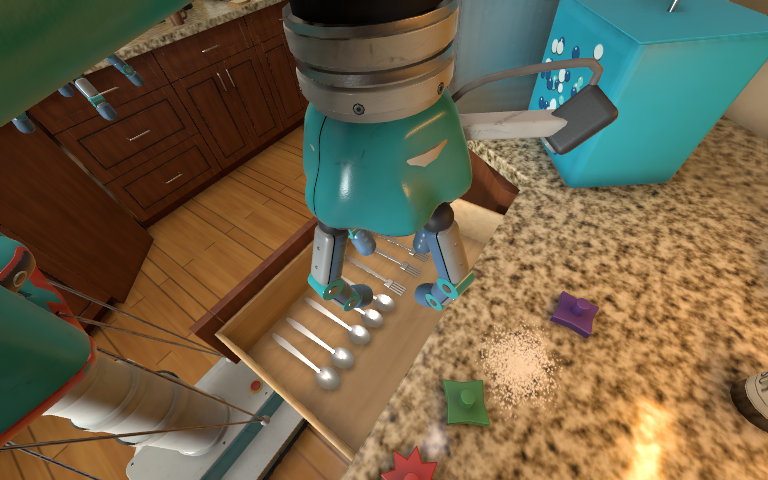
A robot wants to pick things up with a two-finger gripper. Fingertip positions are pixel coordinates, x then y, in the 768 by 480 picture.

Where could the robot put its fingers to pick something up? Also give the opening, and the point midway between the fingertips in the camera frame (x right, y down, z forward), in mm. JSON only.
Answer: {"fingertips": [[549, 302], [600, 325]], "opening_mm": 68, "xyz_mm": [275, 107, 440]}

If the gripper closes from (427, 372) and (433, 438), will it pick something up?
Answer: No

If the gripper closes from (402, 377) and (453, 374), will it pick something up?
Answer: No

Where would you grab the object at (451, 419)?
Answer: [[437, 402], [492, 403]]

